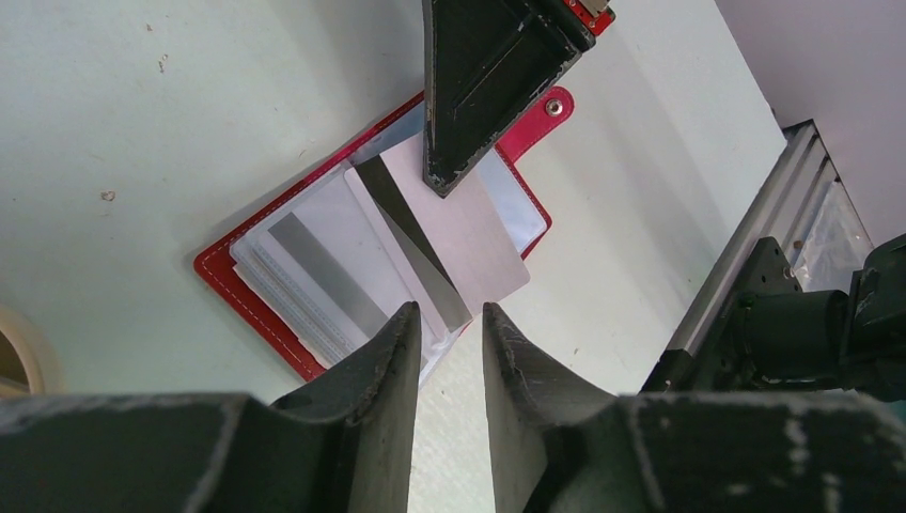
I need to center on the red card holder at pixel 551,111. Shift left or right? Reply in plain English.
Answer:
To bring the tool in line with the red card holder at pixel 551,111, nudge it right.
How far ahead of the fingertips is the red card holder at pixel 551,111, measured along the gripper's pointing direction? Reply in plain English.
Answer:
Looking down the gripper's axis, the fingertips are behind the red card holder at pixel 551,111 by 159 mm.
